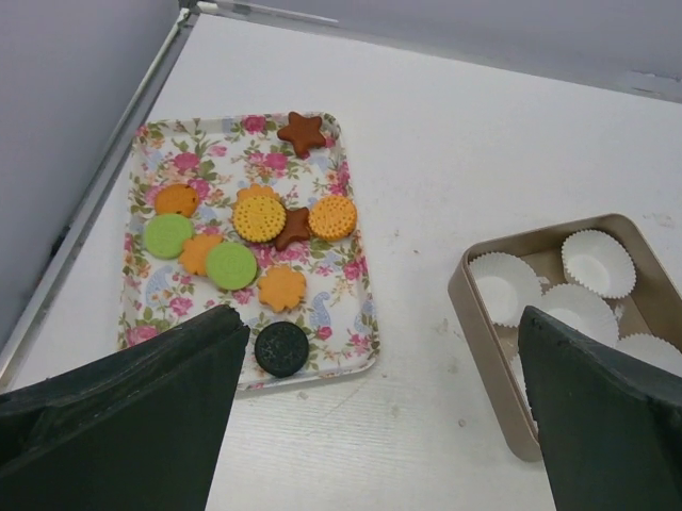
Q: Taking min over x of the image's centre point and the flowered tray located at 199,160, which would be picked, the centre or the object?
A: The object
Q: In a 180-degree rotated copy of this photo, is the gripper to the right of the cookies?
A: No
Q: To centre the tan box located at 482,352 in the photo, should the tan box located at 482,352 be slid right or left, as seen from the camera?
A: Left
